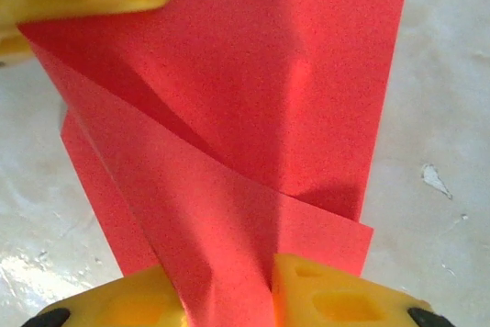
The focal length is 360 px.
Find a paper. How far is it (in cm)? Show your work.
Pixel: (229, 103)
Edges: (63, 131), (376, 131)
Size in the image = 376 - 63 = 313 px
Physical size: about 9.9 cm
Distance from the camera = focal length * physical size / size in the image = 360 * 9.9 / 313 = 11.4 cm
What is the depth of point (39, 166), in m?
0.114
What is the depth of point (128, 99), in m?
0.107
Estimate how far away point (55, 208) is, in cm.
11.2
